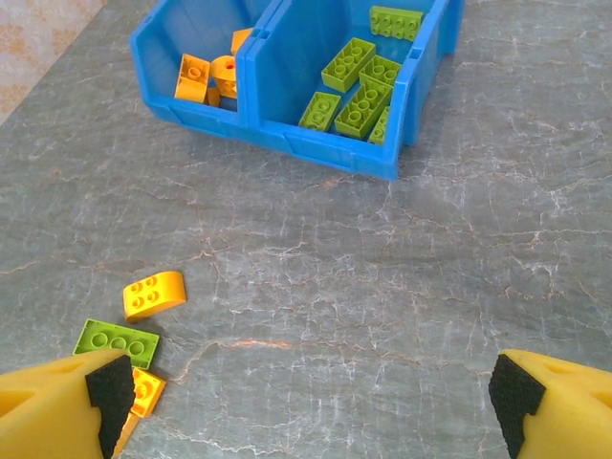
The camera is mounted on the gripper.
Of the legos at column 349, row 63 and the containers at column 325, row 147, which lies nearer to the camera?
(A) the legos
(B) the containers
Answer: B
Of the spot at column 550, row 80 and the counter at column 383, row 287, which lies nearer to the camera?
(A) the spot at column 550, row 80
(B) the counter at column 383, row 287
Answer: B
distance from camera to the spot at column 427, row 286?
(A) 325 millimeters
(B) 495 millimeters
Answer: A
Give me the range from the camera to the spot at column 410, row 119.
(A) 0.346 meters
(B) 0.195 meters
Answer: A
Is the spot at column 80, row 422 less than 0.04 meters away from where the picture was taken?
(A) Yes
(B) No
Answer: B
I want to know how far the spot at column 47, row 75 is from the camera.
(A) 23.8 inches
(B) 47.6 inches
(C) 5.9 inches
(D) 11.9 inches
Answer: A
